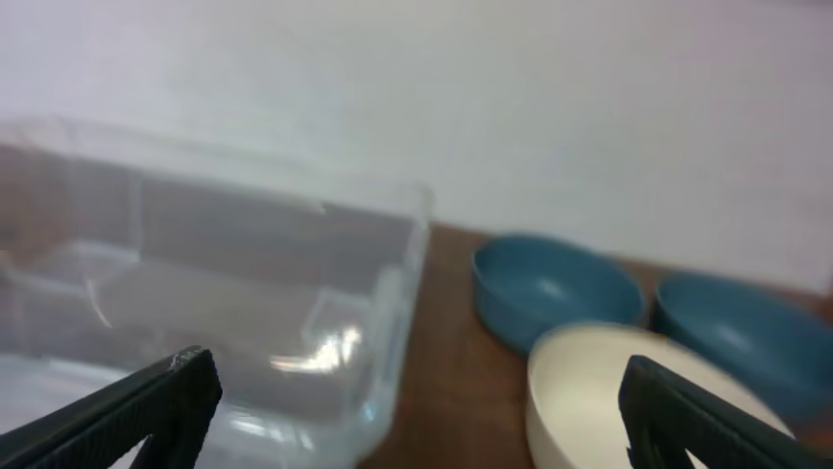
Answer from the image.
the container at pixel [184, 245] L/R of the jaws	left
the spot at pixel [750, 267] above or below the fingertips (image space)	above
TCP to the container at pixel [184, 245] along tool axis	0.30 meters
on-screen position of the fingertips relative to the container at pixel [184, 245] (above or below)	below
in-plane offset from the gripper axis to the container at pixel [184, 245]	0.23 meters to the left; 0.11 meters down
